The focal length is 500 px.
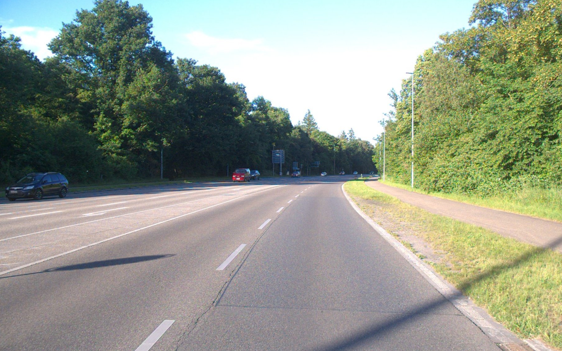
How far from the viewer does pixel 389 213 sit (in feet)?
67.9

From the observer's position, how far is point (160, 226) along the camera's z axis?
1422 centimetres

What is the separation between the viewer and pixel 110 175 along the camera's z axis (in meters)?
57.5

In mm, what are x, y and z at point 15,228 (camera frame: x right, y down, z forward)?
(-7208, 1384, 13694)

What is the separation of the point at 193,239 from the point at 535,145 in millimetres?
19071

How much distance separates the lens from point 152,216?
57.5 feet

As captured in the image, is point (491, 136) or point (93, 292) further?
point (491, 136)

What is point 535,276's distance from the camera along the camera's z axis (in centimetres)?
757

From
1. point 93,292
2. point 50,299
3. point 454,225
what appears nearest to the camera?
point 50,299

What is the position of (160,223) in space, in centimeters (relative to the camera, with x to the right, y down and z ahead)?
(-364, 138, 1515)

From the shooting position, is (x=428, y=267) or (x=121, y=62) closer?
(x=428, y=267)

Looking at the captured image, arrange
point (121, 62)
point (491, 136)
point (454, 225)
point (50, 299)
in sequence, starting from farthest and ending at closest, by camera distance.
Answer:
1. point (121, 62)
2. point (491, 136)
3. point (454, 225)
4. point (50, 299)

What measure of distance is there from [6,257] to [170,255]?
114 inches

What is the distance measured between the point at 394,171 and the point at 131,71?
35083mm

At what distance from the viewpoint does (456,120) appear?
3862 centimetres

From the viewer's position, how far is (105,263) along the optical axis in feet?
28.1

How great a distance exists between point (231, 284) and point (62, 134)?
46131 millimetres

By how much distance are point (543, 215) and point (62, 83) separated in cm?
5734

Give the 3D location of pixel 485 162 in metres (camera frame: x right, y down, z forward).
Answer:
(11.87, -0.69, 28.76)

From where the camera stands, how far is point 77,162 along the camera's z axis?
50.3m

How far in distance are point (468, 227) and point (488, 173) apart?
1278 centimetres

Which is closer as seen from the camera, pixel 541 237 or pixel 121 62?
pixel 541 237

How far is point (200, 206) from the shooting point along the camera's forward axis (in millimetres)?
22296
